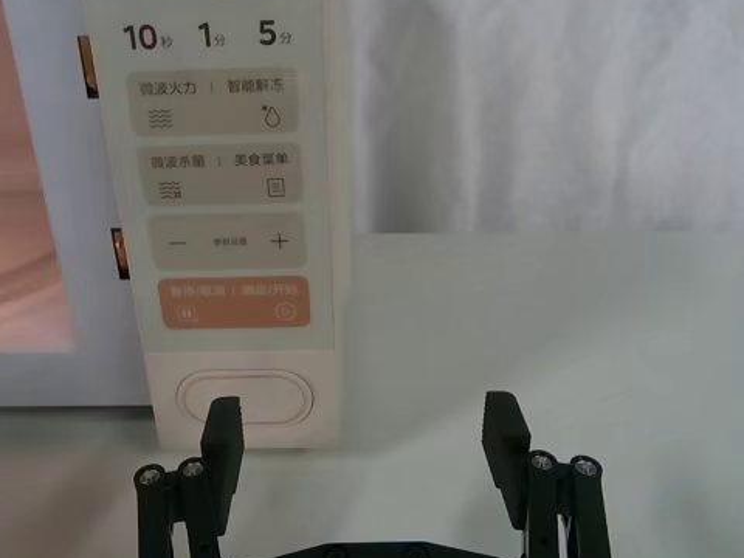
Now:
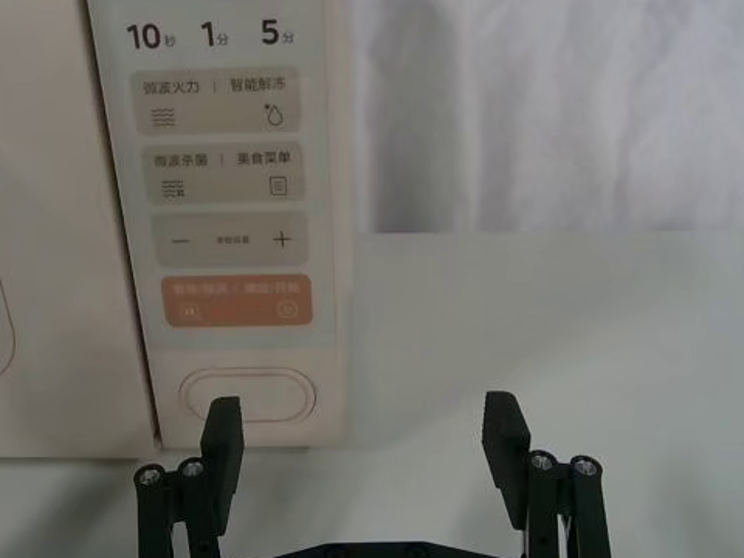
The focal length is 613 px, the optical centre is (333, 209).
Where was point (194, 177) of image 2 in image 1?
[191, 178]
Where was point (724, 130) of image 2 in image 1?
[723, 131]
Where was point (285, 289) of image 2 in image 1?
[283, 290]
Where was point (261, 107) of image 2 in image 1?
[258, 108]
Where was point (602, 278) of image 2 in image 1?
[600, 278]
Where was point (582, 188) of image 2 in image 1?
[580, 188]
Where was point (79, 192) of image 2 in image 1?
[76, 194]
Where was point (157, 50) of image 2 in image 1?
[153, 51]
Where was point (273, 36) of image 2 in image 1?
[270, 37]
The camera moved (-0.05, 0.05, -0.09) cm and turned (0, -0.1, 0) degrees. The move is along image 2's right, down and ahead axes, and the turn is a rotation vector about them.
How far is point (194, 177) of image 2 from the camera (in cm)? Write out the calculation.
Same point in image 1: (191, 178)
Lens distortion: small
Without the rotation = (191, 178) rotated by (0, 0.1, 0) degrees = (192, 178)
Disparity in x = 192 - 194 = -2 px, too small to triangulate
Depth ≈ 22.1 cm
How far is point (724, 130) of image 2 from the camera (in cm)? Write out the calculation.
Same point in image 1: (723, 131)
Lens distortion: small
Without the rotation = (723, 131) rotated by (0, 0.1, 0) degrees = (725, 131)
Disparity in x = 725 - 724 = 1 px, too small to triangulate
Depth ≈ 54.3 cm
